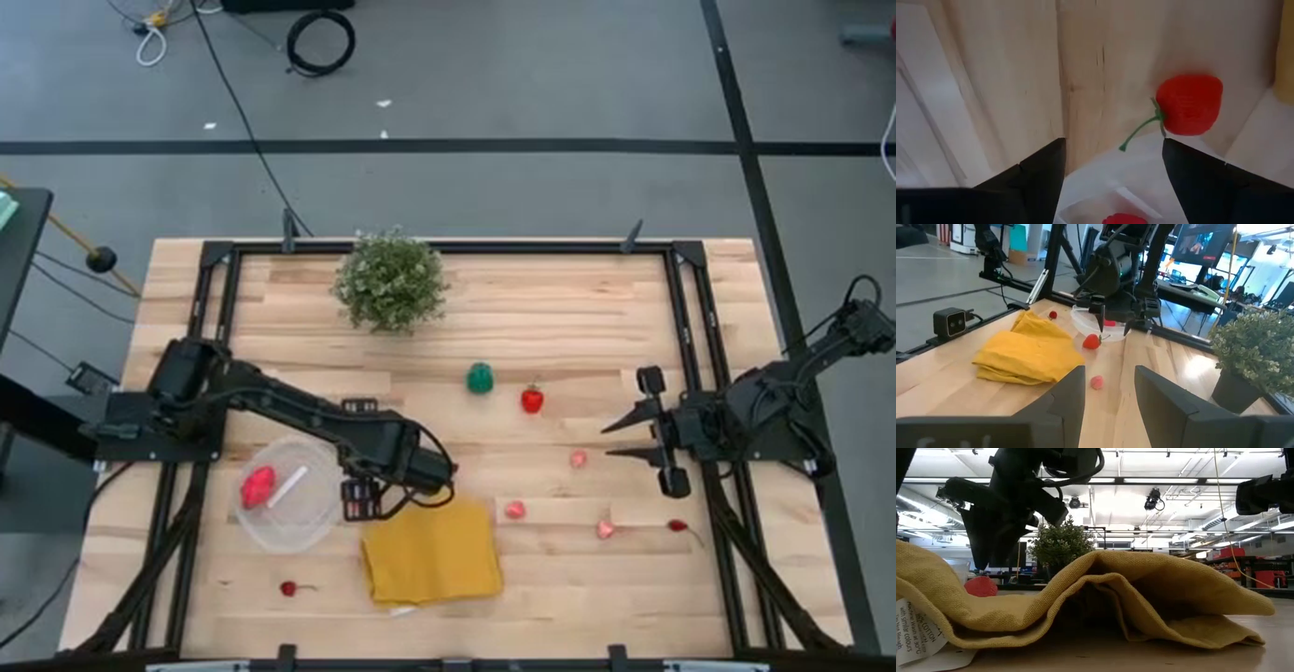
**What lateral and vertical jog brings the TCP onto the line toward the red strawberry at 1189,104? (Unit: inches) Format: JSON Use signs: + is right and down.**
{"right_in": 1.6, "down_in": -0.9}

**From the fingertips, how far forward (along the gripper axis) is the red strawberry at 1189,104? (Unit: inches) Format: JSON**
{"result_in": 0.4}

